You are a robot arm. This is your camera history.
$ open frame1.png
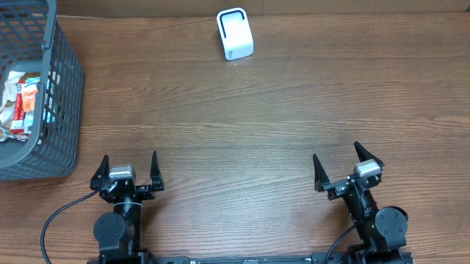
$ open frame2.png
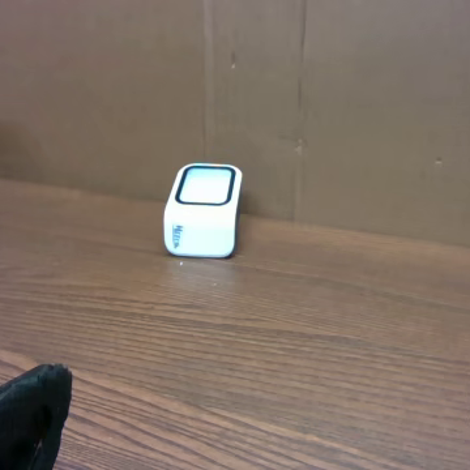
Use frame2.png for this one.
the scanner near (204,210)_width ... 93 mm
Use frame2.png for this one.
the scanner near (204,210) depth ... 523 mm
